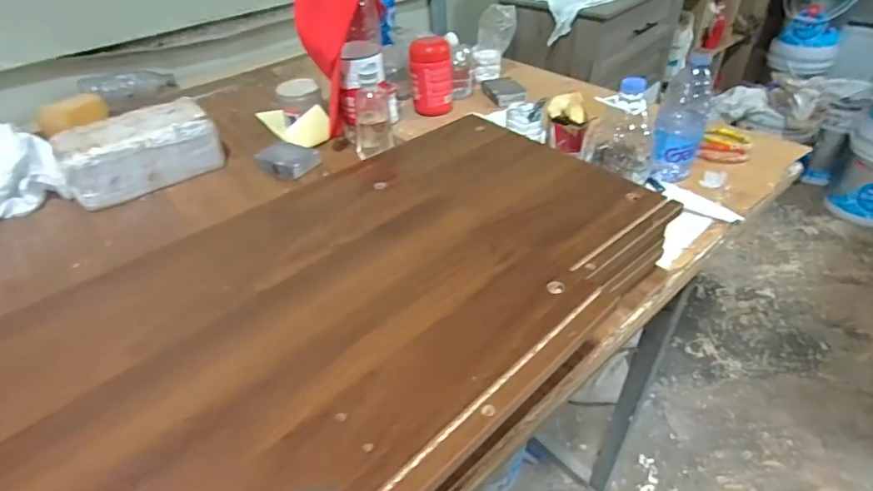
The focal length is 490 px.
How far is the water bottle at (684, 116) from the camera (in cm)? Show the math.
Opposite edges: (704, 51), (662, 182)
Physical size: about 21.1 cm
Apparent size = sqrt((704 - 662)^2 + (182 - 51)^2) = 138 px
Depth = focal length * physical size / apparent size = 490 * 21.1 / 138 = 74.9 cm
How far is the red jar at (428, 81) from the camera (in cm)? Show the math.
Opposite edges: (428, 36), (435, 116)
Physical size: about 16.6 cm
Apparent size = sqrt((435 - 428)^2 + (116 - 36)^2) = 80 px
Depth = focal length * physical size / apparent size = 490 * 16.6 / 80 = 101.7 cm
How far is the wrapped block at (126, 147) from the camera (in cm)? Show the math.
Opposite edges: (63, 178), (216, 127)
Physical size: about 28.7 cm
Apparent size = sqrt((216 - 63)^2 + (178 - 127)^2) = 161 px
Depth = focal length * physical size / apparent size = 490 * 28.7 / 161 = 87.3 cm
